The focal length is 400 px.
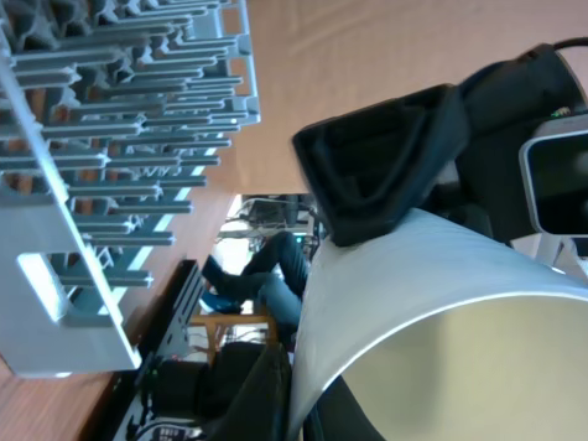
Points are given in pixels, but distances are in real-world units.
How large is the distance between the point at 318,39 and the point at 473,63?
0.29 meters

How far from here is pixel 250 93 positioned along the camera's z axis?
2.160 feet

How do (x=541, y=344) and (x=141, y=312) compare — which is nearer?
(x=541, y=344)

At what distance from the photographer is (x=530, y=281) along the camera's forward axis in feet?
0.24

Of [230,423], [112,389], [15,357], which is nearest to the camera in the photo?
[230,423]

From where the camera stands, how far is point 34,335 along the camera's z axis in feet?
0.89

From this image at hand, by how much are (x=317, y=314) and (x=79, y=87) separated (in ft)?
1.20

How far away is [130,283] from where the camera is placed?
1.028 ft

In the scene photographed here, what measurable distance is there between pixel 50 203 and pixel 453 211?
7.92 inches

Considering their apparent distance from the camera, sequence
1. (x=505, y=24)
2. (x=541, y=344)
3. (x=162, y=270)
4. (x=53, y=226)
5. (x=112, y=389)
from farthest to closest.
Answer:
(x=505, y=24) > (x=162, y=270) > (x=112, y=389) > (x=53, y=226) > (x=541, y=344)

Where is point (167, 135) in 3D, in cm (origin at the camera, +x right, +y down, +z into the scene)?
(-14.2, -9.5, 44.8)

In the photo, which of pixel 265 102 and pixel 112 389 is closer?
pixel 112 389

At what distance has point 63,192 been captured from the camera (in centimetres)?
21.1

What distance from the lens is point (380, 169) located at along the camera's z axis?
133mm

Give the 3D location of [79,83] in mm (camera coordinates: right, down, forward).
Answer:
(-196, -125, 363)

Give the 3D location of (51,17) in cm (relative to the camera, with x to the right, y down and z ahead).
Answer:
(-19.5, -16.3, 31.7)

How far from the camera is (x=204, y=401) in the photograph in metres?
0.41

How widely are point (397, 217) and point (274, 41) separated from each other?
2.420 ft

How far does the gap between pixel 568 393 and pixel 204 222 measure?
2.144ft

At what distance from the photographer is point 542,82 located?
20.3cm

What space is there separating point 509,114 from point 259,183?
2.476 feet

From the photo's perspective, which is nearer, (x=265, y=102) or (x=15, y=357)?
(x=15, y=357)

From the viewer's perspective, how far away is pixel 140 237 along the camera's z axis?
35.5cm
